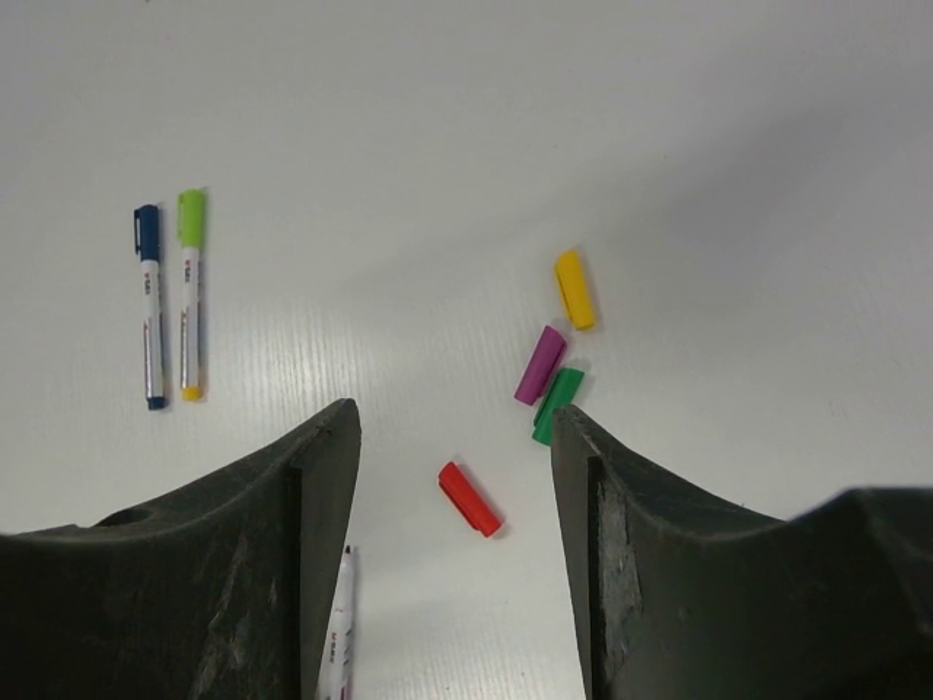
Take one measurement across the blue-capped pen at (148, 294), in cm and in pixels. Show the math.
True size ≈ 13.8 cm
Edge pixels: (146, 206), (152, 409)
Size in the image = √((152 − 146)² + (409 − 206)²) = 203 px
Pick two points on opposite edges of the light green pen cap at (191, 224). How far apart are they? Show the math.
True size ≈ 3.9 cm
Edge pixels: (191, 190), (191, 247)
Size in the image = 247 − 190 = 57 px
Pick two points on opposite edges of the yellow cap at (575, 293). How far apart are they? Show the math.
True size ≈ 4.1 cm
Edge pixels: (564, 254), (585, 329)
Size in the image = √((585 − 564)² + (329 − 254)²) = 78 px
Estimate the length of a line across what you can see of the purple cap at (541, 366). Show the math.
True size ≈ 4.1 cm
Edge pixels: (525, 403), (557, 331)
Size in the image = √((557 − 525)² + (403 − 331)²) = 79 px
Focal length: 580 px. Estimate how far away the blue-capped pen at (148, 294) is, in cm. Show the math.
Distance from the camera = focal length × true size / size in the image = 580 × 13.8 / 203 = 39.4 cm
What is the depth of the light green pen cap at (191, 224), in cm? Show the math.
Distance from the camera = focal length × true size / size in the image = 580 × 3.9 / 57 = 39.7 cm
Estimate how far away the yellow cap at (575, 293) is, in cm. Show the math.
Distance from the camera = focal length × true size / size in the image = 580 × 4.1 / 78 = 30.5 cm
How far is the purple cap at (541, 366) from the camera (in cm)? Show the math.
Distance from the camera = focal length × true size / size in the image = 580 × 4.1 / 79 = 30.1 cm
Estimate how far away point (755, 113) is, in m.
0.299
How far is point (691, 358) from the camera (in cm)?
28.5
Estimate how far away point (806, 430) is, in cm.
26.7
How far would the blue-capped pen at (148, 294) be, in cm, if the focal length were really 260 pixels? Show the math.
Distance from the camera = focal length × true size / size in the image = 260 × 13.8 / 203 = 17.7 cm
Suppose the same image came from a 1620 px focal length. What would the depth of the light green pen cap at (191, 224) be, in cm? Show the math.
Distance from the camera = focal length × true size / size in the image = 1620 × 3.9 / 57 = 110.8 cm
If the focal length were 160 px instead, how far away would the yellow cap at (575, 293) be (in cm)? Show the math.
Distance from the camera = focal length × true size / size in the image = 160 × 4.1 / 78 = 8.4 cm
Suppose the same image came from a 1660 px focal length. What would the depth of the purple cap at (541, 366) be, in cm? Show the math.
Distance from the camera = focal length × true size / size in the image = 1660 × 4.1 / 79 = 86.2 cm
